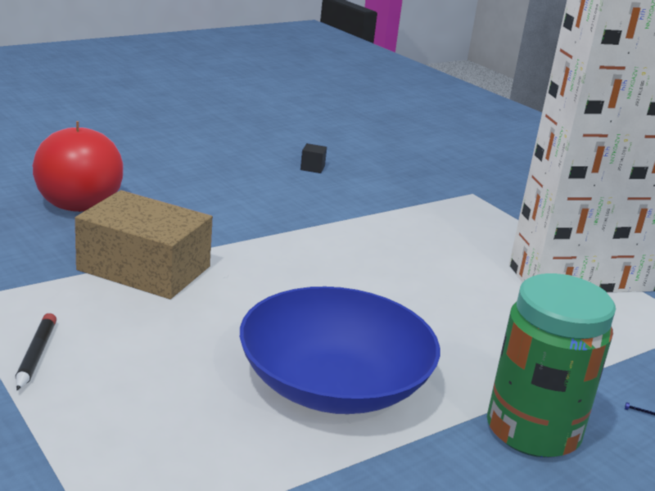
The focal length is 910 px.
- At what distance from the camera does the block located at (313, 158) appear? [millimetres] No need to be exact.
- approximately 1027 millimeters
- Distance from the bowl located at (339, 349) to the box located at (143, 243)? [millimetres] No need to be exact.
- approximately 182 millimeters
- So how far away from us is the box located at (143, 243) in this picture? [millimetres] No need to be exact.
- approximately 745 millimeters
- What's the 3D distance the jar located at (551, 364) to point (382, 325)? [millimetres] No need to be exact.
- approximately 164 millimeters
